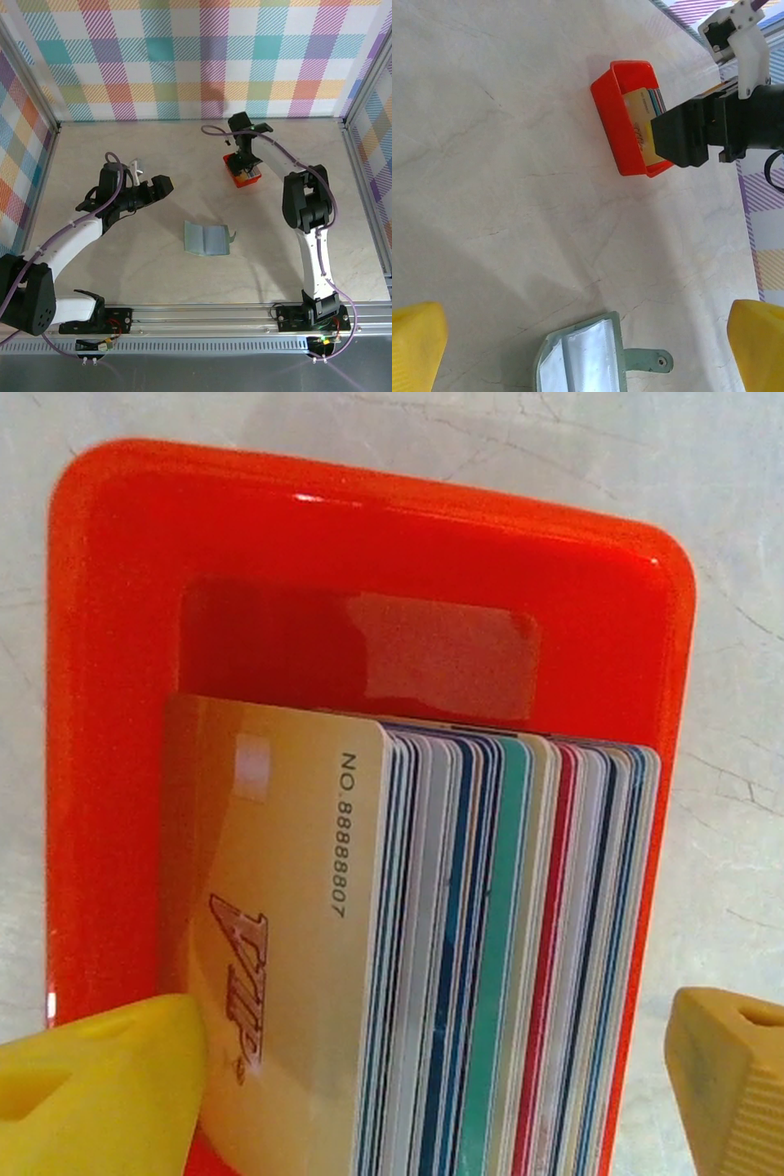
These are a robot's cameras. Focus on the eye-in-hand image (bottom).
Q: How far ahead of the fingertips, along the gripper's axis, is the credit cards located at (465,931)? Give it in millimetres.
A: 6 millimetres
